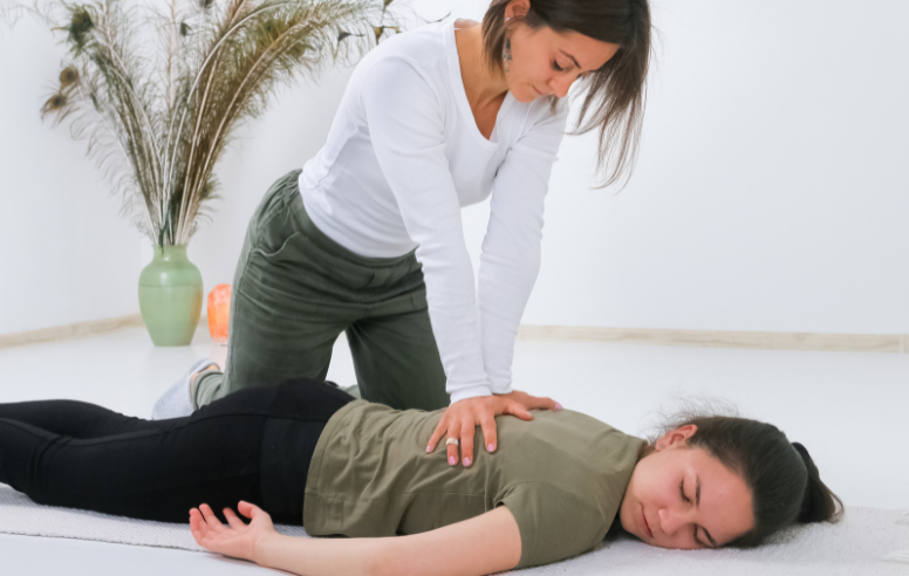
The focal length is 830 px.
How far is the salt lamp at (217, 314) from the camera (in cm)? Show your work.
Opposite edges: (221, 283), (217, 344)
Actual size: about 29.7 cm
Size in the image = sqrt((221 - 217)^2 + (344 - 283)^2) = 61 px
Depth = focal length * actual size / size in the image = 830 * 29.7 / 61 = 404.1 cm
